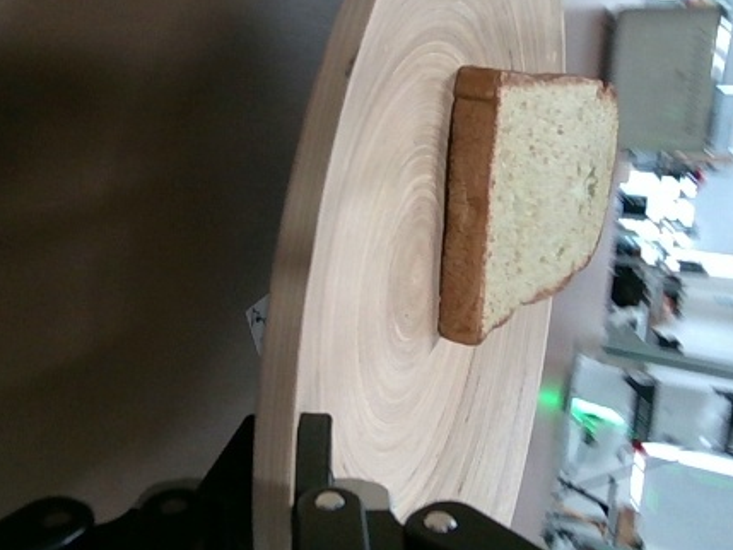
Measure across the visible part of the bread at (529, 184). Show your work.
True size ≈ 10.1 cm
Edges: (518, 307), (539, 75)
Apparent size = √((539 − 518)² + (307 − 75)²) = 233 px
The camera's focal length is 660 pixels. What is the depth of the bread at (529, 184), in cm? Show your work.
Depth = focal length × true size ÷ apparent size = 660 × 10.1 ÷ 233 = 28.6 cm
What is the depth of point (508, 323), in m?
0.331
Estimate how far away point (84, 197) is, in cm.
17.3
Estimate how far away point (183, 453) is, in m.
0.223
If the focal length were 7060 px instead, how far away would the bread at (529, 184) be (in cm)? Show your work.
Depth = focal length × true size ÷ apparent size = 7060 × 10.1 ÷ 233 = 306.0 cm
